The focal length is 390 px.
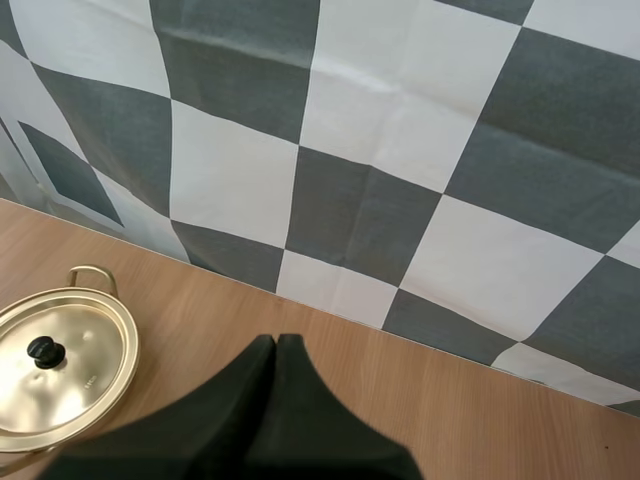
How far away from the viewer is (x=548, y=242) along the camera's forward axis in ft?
1.19

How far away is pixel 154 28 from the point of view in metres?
0.36

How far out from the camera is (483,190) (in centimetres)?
35.7

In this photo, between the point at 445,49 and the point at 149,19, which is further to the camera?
the point at 149,19

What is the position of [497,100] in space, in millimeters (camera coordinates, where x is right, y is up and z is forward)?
(136, 111, 301)

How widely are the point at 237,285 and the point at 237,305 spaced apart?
0.103 ft

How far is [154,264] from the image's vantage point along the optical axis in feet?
1.80

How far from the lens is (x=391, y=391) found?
48.4 centimetres

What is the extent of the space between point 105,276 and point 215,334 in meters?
0.16

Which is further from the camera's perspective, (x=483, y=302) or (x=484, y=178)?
(x=483, y=302)

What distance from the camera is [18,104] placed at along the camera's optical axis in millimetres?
518

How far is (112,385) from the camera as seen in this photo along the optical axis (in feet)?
1.26

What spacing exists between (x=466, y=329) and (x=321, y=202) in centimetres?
24.2

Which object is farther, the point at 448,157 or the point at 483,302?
the point at 483,302

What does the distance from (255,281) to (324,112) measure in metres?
0.27

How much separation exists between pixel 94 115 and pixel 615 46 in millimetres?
507

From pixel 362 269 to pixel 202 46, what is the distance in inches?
11.69

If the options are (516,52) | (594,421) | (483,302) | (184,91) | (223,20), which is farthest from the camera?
(594,421)

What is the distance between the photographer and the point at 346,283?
51.0 centimetres

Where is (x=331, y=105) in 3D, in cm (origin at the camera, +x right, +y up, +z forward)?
(0.8, 12.6, 35.5)

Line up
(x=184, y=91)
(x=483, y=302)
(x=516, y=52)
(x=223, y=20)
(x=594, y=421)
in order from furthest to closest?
1. (x=594, y=421)
2. (x=483, y=302)
3. (x=184, y=91)
4. (x=223, y=20)
5. (x=516, y=52)

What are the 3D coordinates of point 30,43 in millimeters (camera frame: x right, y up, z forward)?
(-315, 216, 417)

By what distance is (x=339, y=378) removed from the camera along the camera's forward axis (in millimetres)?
486
